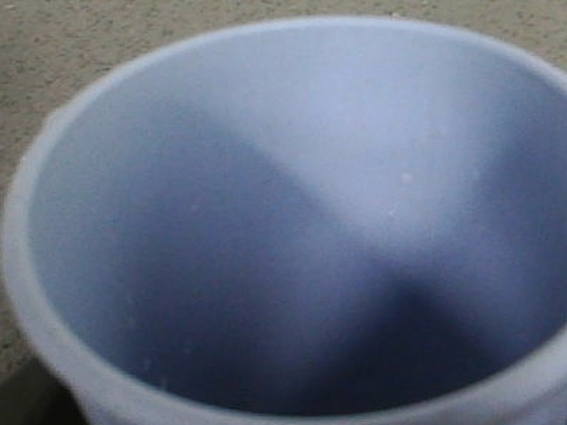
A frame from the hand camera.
Operator: Which is farther out, the surface at column 102, row 404 or the surface at column 490, row 270? Answer in a sentence.
Robot: The surface at column 490, row 270 is further away.
Operator: Is it the surface at column 20, row 299 or the surface at column 343, row 243 that's closer to the camera? Answer in a sentence.
Robot: The surface at column 20, row 299 is nearer.
Operator: How far off is the surface at column 317, row 415 from whoever took this picture, in cm? Answer in a sentence.
Robot: It's 14.8 centimeters away.
Operator: need distance the surface at column 147, row 147 to the surface at column 20, row 299
(in cm) Answer in a sentence.
Robot: It comes to 3.8 centimeters.
Operator: What is the distance between the camera and the surface at column 493, row 25, in cm? Tell me briefly.
Robot: Maybe 33.3 centimeters.
Operator: Check whether the distance from the camera to the surface at column 147, row 147 exceeds 20 centimeters.
Robot: No
Operator: Measure the straight-line distance from the surface at column 343, row 243 to the surface at column 490, row 270. (in cm) Tell me briefly.
Robot: Roughly 2.8 centimeters.
Operator: Give me the direct distance from the surface at column 102, row 404 to the surface at column 317, row 415. (in cm) Tell me briefly.
Robot: Just about 8.8 centimeters.
